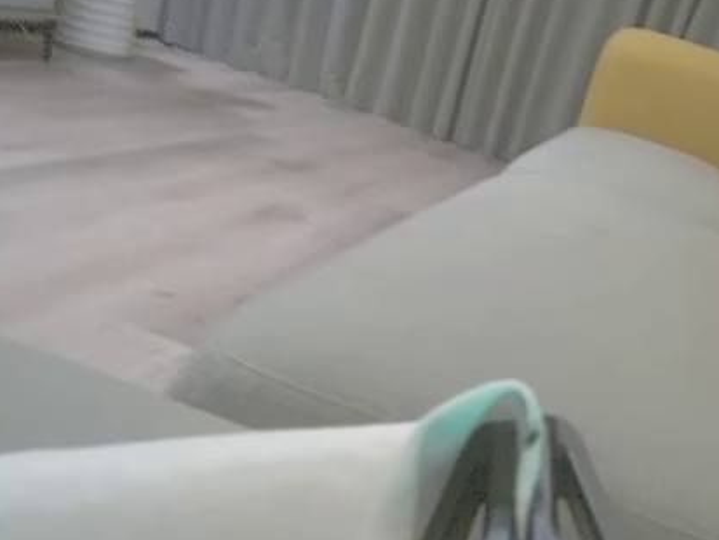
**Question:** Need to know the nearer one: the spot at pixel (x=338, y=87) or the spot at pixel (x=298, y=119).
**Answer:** spot at pixel (x=298, y=119)

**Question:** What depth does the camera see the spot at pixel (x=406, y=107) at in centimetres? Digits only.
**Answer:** 380

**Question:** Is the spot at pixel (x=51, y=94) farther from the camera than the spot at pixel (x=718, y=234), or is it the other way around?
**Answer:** spot at pixel (x=51, y=94)

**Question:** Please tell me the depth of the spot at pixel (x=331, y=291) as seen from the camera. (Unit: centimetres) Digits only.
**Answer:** 75

